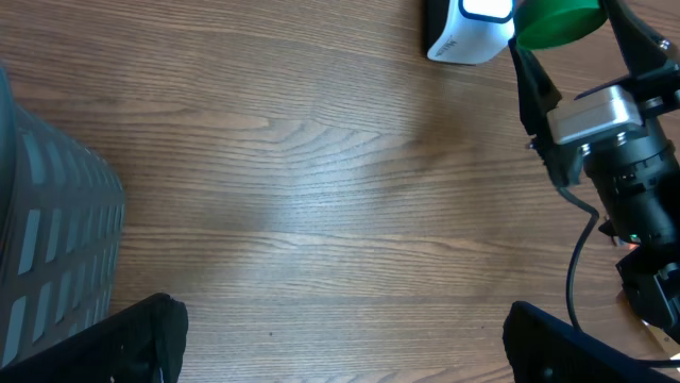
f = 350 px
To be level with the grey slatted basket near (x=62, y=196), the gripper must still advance 3.3 inches.
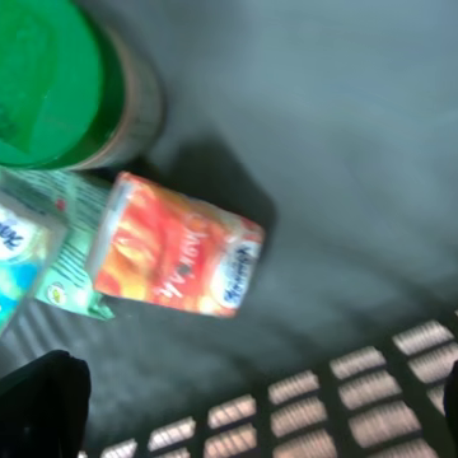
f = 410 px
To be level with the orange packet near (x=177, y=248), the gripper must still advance 3.7 inches.
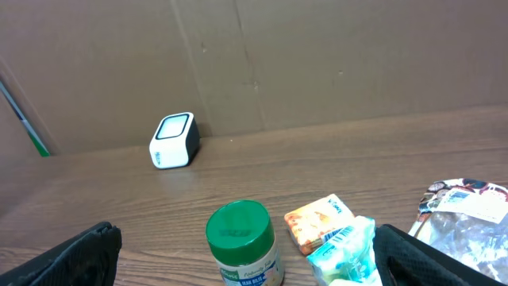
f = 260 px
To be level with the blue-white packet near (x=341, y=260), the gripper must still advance 3.8 inches.
